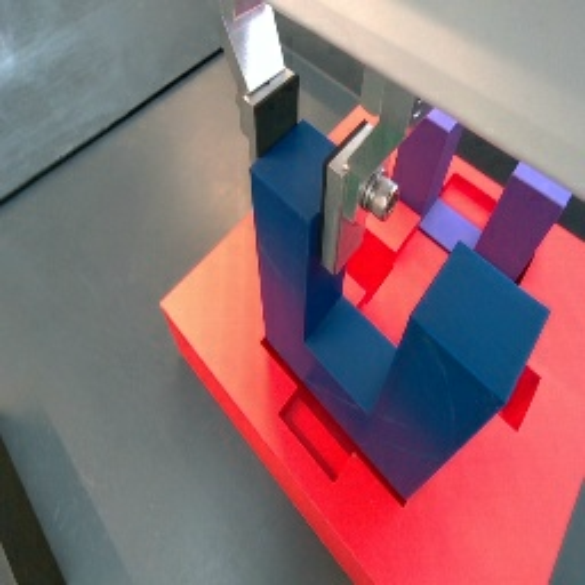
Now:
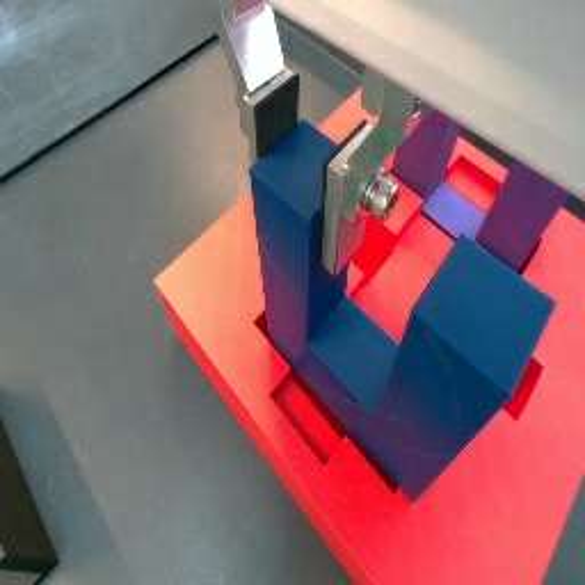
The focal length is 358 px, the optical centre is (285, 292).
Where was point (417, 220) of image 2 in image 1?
[414, 236]
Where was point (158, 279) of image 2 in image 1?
[164, 302]
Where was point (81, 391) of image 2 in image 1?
[86, 414]
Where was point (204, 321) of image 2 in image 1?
[211, 342]
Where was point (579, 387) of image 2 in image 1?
[575, 396]
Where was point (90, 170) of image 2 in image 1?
[89, 191]
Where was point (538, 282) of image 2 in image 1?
[533, 292]
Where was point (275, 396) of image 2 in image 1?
[283, 415]
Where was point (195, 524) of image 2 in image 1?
[204, 544]
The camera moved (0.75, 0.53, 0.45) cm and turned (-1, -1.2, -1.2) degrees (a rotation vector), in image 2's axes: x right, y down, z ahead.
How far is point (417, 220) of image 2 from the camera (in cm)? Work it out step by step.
Match in image 1: (414, 236)
Lens distortion: small, but non-square pixels can throw off triangulation
Depth ≈ 25.8 cm
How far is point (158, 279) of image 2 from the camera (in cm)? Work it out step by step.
Match in image 1: (164, 302)
Lens distortion: small
With the camera's turn undone = (164, 302) rotated by (1, 1.2, 1.2) degrees = (172, 293)
Disparity in x = 172 − 158 = 14 px
Pixels from centre = 172 − 285 = -113 px
Depth = (focal length × move right − pixels from centre × move ahead) / disparity = (358 × 0.75 − (-113) × 0.45) / 14 = (268.5 − (-50.85)) / 14 = 319.35 / 14 = 22.8 cm
